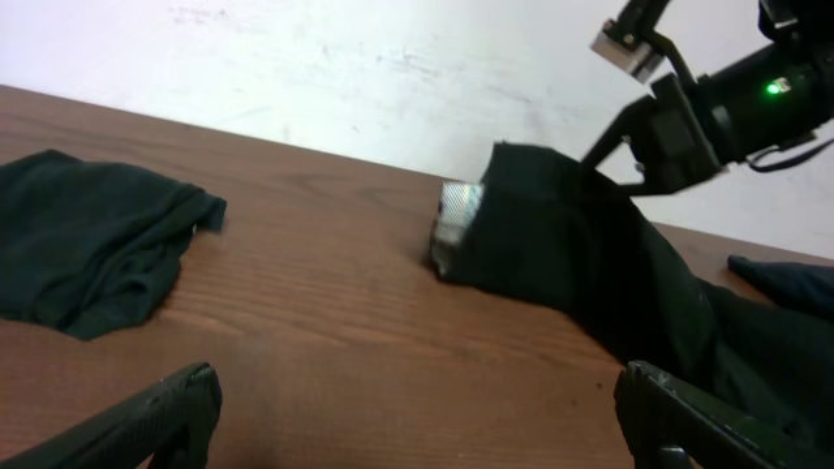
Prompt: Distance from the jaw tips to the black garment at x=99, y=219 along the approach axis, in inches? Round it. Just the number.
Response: 9

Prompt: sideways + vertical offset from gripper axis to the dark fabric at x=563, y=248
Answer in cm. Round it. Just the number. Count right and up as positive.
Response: 13, -11

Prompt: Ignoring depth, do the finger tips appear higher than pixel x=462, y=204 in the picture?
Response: no

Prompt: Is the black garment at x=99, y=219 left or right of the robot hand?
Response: left

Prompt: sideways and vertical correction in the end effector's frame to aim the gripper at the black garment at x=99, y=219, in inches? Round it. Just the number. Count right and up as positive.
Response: -10, -2

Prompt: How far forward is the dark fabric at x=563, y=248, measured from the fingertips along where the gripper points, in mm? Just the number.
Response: 272

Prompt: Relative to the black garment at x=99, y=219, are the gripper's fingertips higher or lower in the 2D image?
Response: lower

